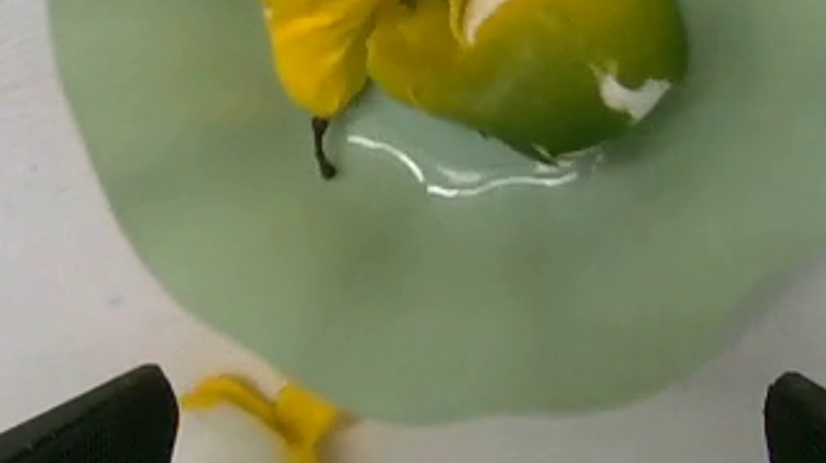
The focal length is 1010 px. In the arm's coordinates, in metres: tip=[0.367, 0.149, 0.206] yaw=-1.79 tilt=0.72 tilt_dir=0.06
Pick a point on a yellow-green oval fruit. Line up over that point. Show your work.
Yellow-green oval fruit: pixel (551, 57)
Going straight down, the gripper lands at: (615, 229)
Gap right in the image ≈ -0.012 m
Gap up in the image ≈ 0.051 m
Image right, in the arm's axes = (cos(yaw), sin(yaw)) = (cos(-1.79), sin(-1.79)) = (-0.217, -0.976)
Image up, in the arm's axes = (-sin(yaw), cos(yaw)) = (0.976, -0.217)
Move = gap right × image right + gap up × image up = -0.012 × (-0.217, -0.976) + 0.051 × (0.976, -0.217) = (0.052, 0.001) m
Target = tip + move = (0.367, 0.149) + (0.052, 0.001) = (0.419, 0.150) m
Distance to move = √(0.052² + 0.001²) = 0.052 m
Already lined up (within 0.02 m)? 0.052 ≥ 0.02, so no
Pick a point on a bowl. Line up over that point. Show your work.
Bowl: pixel (448, 282)
Going straight down, the gripper lands at: (615, 229)
Gap right in the image ≈ -0.052 m
Gap up in the image ≈ -0.019 m
Image right, in the arm's axes = (cos(yaw), sin(yaw)) = (cos(-1.79), sin(-1.79)) = (-0.217, -0.976)
Image up, in the arm's axes = (-sin(yaw), cos(yaw)) = (0.976, -0.217)
Move = gap right × image right + gap up × image up = -0.052 × (-0.217, -0.976) + (-0.019) × (0.976, -0.217) = (-0.007, 0.055) m
Target = tip + move = (0.367, 0.149) + (-0.007, 0.055) = (0.360, 0.204) m
Distance to move = √((-0.007)² + 0.055²) = 0.055 m
Already lined up (within 0.02 m)? 0.055 ≥ 0.02, so no
